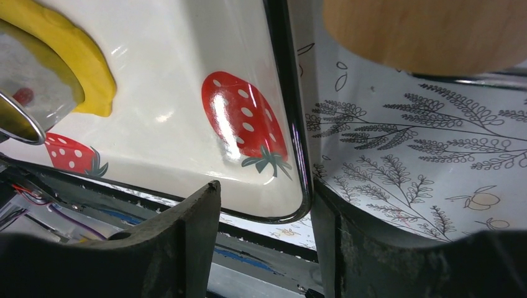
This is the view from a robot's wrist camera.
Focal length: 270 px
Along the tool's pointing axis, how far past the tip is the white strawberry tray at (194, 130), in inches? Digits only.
0.8
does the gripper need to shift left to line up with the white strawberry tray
Yes.
